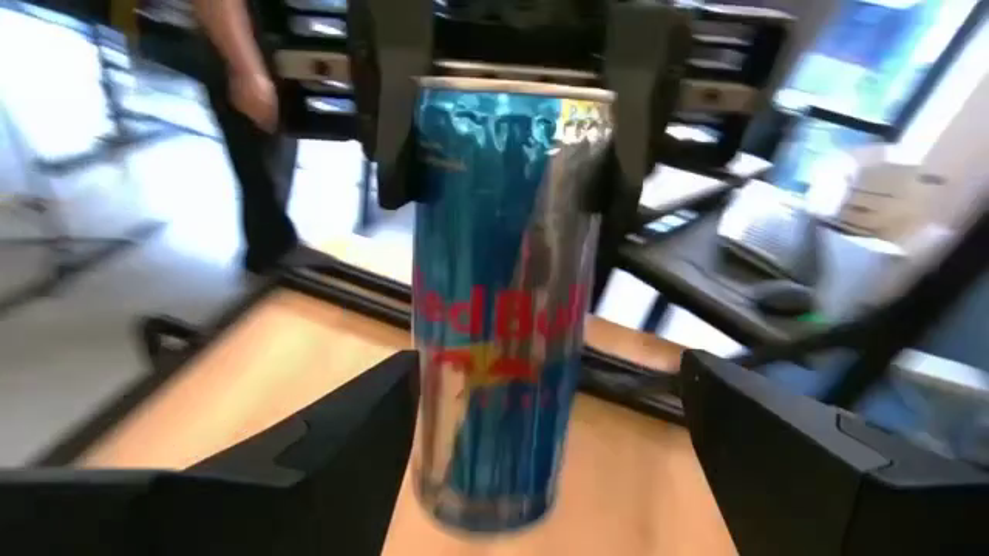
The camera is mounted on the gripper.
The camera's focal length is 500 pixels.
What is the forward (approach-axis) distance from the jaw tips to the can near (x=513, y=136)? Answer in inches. 0.3 inches
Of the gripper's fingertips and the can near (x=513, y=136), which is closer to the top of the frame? the can near (x=513, y=136)
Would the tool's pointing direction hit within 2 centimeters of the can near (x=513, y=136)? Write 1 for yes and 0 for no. 0
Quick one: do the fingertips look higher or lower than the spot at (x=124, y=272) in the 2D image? lower
